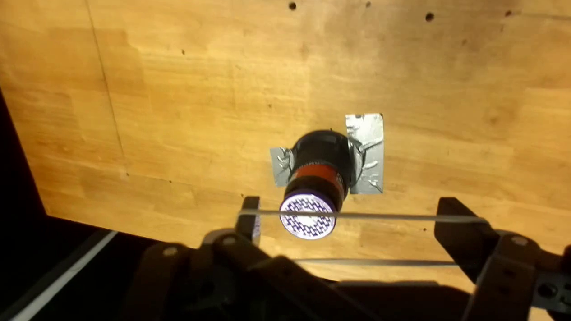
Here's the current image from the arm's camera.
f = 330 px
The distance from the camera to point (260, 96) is 47.2cm.
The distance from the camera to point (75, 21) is 49.1cm.
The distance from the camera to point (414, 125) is 43.6cm.
